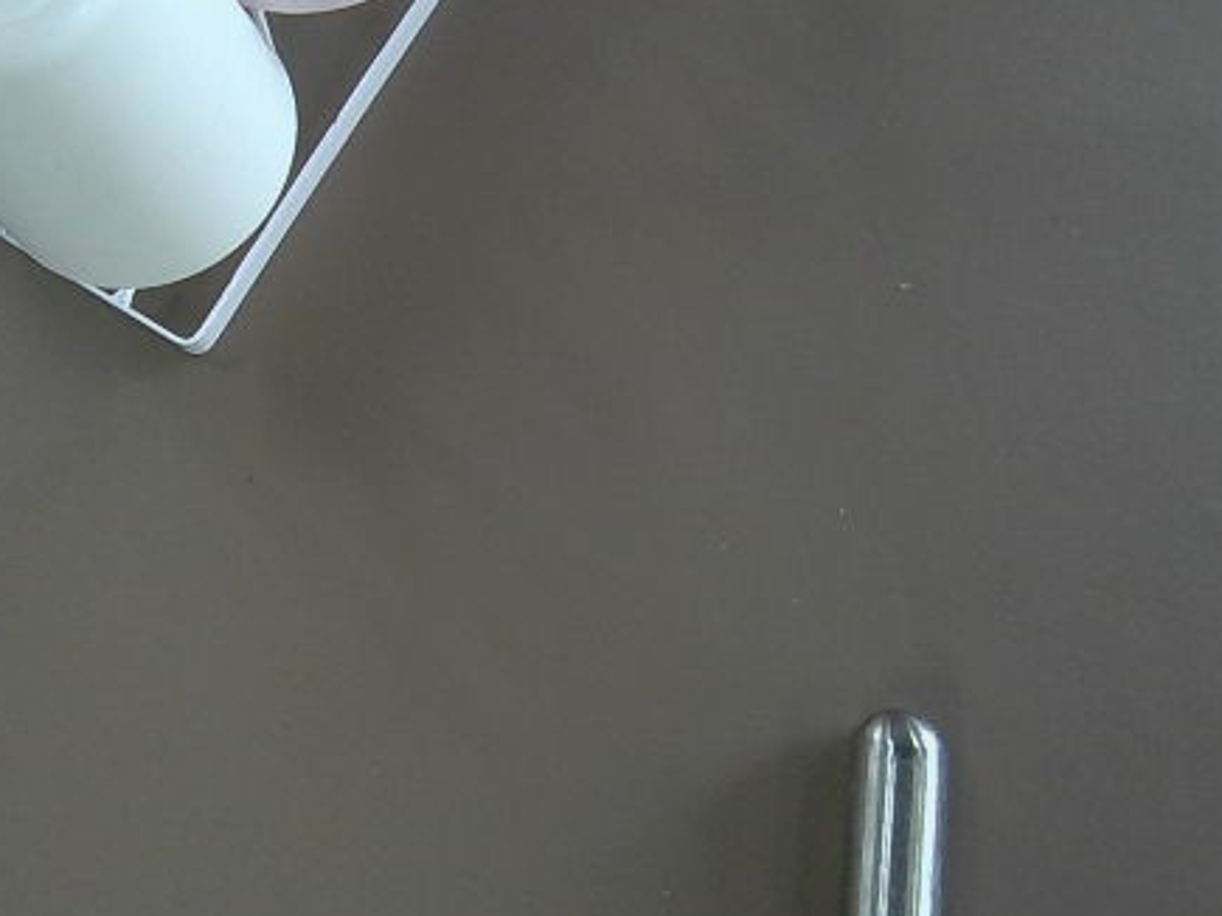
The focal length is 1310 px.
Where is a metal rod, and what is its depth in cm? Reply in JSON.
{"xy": [900, 768], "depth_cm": 33.7}
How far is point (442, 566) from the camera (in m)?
0.367
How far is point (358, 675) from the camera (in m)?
0.364
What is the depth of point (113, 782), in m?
0.362
